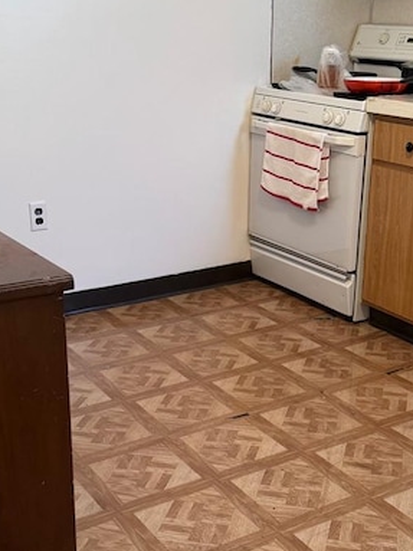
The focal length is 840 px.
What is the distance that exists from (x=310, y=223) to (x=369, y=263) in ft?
1.11

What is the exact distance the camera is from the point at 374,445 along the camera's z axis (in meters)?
2.48

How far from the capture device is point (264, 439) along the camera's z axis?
2.52 meters

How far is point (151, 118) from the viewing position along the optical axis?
360cm

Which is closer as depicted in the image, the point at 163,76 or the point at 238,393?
the point at 238,393

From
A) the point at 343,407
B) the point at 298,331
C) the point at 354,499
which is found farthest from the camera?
the point at 298,331

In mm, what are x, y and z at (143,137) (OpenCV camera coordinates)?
(-262, -574, 3592)

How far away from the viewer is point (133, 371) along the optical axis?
300 cm

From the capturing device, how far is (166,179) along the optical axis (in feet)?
12.1

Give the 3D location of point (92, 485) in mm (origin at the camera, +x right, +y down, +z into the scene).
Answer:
(-307, 569, 2273)

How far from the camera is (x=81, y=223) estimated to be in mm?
3523

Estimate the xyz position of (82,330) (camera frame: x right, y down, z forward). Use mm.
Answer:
(-494, 222, 3407)

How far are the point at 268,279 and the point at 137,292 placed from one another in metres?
0.63

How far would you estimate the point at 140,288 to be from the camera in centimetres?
374

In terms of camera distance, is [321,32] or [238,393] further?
[321,32]

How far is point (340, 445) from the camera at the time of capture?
8.15 feet

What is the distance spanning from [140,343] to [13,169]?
2.73ft

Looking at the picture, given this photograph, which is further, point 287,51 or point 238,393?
point 287,51

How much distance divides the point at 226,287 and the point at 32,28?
1.41 metres

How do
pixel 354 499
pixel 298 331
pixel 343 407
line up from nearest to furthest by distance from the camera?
pixel 354 499 < pixel 343 407 < pixel 298 331

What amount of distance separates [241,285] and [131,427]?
4.92 ft

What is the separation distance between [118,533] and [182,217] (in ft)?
6.36

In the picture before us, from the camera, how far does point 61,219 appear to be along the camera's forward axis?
11.4ft
